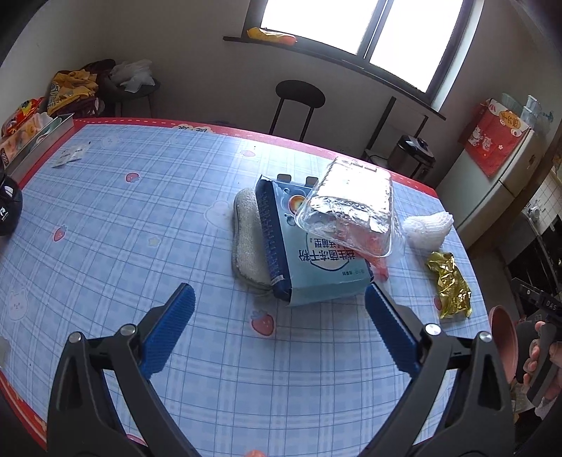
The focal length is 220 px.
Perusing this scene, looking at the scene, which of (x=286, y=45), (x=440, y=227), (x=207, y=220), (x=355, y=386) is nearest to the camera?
(x=355, y=386)

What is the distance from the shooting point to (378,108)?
3.730ft

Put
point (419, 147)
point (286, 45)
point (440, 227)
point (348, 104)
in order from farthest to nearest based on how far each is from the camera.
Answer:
1. point (348, 104)
2. point (419, 147)
3. point (286, 45)
4. point (440, 227)

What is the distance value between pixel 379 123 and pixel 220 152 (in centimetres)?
125.3

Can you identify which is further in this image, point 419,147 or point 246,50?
point 419,147

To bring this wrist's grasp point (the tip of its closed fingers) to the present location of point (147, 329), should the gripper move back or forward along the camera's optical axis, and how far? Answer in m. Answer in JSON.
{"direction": "back", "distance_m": 0.065}

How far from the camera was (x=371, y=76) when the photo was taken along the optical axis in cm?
95.8

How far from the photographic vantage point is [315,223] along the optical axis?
22.0 cm

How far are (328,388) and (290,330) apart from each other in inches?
3.17

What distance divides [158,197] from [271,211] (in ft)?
0.589

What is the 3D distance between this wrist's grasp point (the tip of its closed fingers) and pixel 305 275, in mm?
85

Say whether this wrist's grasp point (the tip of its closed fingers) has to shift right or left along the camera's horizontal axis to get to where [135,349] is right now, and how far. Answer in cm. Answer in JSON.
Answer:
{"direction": "left", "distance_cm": 5.3}

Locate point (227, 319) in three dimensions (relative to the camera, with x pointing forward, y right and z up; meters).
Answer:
(0.207, -0.056, -0.097)

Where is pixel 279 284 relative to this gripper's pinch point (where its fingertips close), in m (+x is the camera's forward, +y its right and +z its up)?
(0.074, -0.002, -0.022)

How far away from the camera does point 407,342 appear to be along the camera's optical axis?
0.208 feet

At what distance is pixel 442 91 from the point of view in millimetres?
1039

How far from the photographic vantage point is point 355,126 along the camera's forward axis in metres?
1.245

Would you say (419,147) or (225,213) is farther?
(419,147)

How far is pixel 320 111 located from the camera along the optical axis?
1.155m

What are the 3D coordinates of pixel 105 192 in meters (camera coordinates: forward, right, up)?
(0.260, -0.282, 0.053)

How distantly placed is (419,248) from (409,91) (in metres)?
1.441

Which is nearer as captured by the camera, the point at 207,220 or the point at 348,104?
the point at 207,220

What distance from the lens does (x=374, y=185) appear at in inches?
10.37

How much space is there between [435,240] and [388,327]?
1.132 feet

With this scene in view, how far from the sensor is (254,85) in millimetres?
987

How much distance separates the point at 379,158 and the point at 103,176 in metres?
1.456

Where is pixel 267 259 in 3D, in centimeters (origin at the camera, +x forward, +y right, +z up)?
(22.7, -1.5, -3.6)
